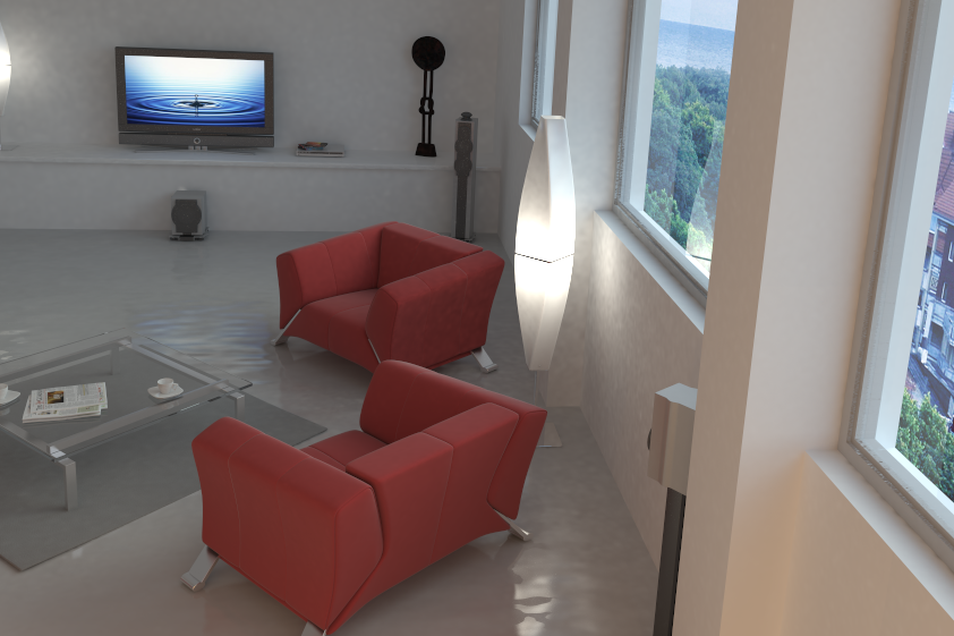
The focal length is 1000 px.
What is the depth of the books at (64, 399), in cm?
496.5
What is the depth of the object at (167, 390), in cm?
513.7
